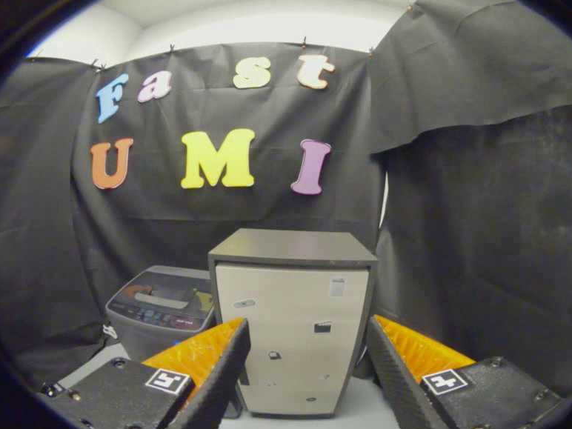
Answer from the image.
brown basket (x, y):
No brown basket in this image.
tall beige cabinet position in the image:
(296, 344)
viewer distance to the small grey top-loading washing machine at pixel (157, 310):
26 in.
